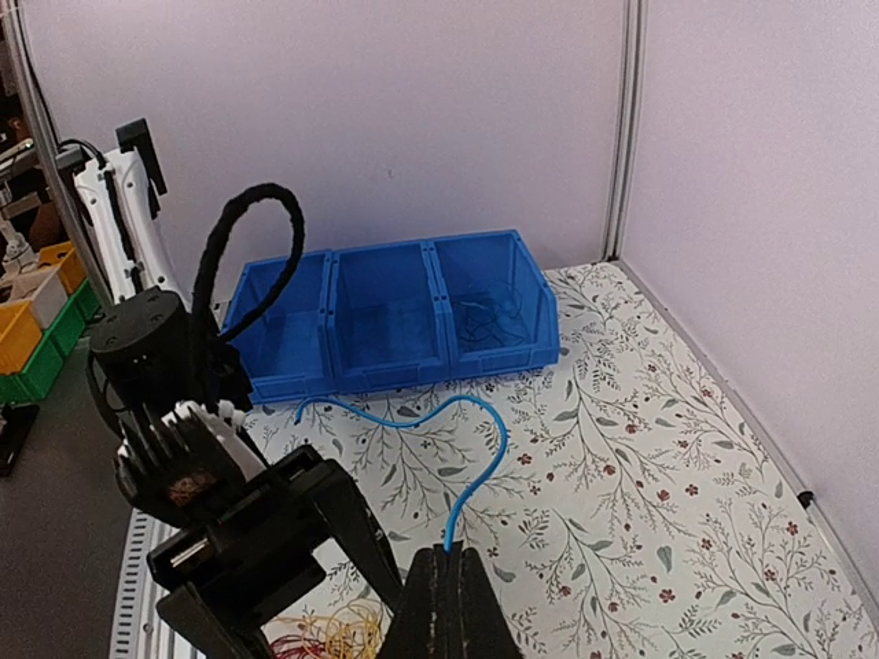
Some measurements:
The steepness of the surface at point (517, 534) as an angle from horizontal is 0°.
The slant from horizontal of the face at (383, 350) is 1°.
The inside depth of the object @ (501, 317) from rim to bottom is 10.8 cm.
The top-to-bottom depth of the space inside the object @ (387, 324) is 11.1 cm.
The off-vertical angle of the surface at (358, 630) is 88°.
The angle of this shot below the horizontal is 39°.
